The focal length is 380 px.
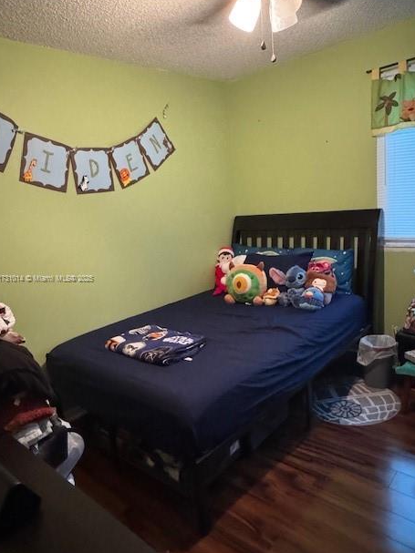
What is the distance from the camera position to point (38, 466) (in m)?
1.07

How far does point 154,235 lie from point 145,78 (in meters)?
1.14

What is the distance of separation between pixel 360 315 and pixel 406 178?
1.01 metres

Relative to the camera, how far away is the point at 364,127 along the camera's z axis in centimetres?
271

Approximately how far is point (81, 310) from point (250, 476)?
1.45 meters

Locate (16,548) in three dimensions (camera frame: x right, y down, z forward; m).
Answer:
(-0.41, 0.58, 0.80)

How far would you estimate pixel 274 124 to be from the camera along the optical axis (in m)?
3.17

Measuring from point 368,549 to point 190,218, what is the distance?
2.43 m

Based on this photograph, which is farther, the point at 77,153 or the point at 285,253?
the point at 285,253

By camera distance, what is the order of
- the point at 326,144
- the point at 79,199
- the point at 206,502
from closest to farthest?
1. the point at 206,502
2. the point at 79,199
3. the point at 326,144

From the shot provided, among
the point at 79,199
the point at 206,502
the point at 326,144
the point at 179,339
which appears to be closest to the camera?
the point at 206,502

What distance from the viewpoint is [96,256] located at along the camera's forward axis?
2558 millimetres

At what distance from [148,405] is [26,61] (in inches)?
80.0

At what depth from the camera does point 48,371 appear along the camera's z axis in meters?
2.24

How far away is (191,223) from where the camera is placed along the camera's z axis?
3.17m

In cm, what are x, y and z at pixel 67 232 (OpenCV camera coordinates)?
(-90, -28, 240)

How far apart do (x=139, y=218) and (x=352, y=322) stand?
5.50 ft

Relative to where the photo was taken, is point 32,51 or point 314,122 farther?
point 314,122

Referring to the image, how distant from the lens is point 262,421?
78.3 inches

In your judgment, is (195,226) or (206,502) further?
(195,226)

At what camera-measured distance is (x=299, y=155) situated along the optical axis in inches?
121

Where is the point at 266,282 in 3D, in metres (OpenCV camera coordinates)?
(0.44, 0.05, 2.82)

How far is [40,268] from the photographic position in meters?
2.29
